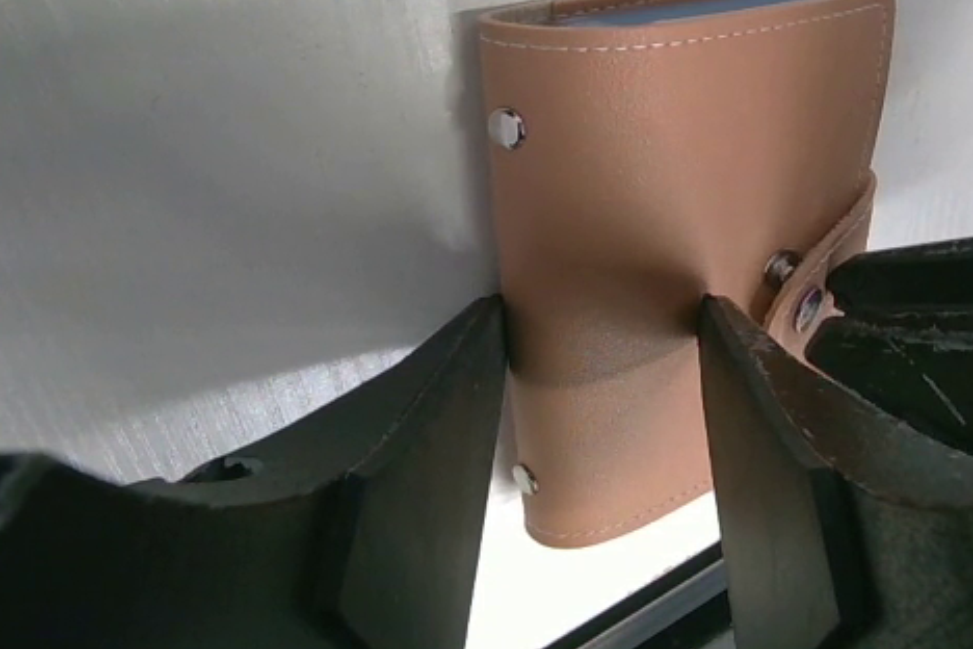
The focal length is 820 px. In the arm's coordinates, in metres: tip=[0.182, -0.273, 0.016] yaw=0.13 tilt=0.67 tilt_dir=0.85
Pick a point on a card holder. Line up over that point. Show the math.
Card holder: pixel (676, 159)
Going straight down, the gripper lands at: (597, 312)
Error right in the picture ≈ 0.009 m
Error up in the picture ≈ 0.031 m
Picture right, in the arm's axes = (cos(yaw), sin(yaw)) = (cos(0.13), sin(0.13)) = (0.992, 0.130)
Picture up, in the arm's axes = (-sin(yaw), cos(yaw)) = (-0.130, 0.992)
Move = error right × picture right + error up × picture up = 0.009 × (0.992, 0.130) + 0.031 × (-0.130, 0.992) = (0.005, 0.032) m
Target = tip + move = (0.182, -0.273) + (0.005, 0.032) = (0.187, -0.241) m
Length of the move = √(0.005² + 0.032²) = 0.032 m
Lined up to begin with (within 0.02 m)? 0.032 ≥ 0.02, so no
